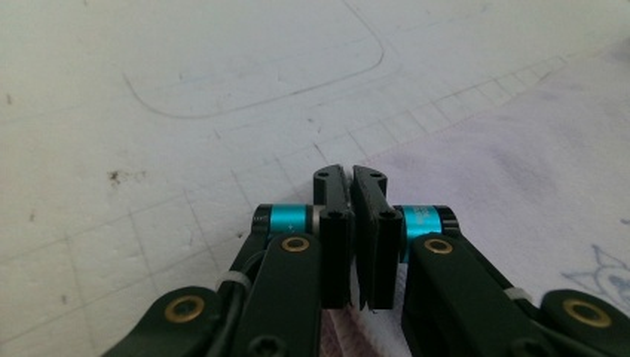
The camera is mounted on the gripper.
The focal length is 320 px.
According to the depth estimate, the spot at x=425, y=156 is 0.156 metres from the camera.
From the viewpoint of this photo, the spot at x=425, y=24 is 0.227 metres away.
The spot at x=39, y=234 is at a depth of 0.103 metres.
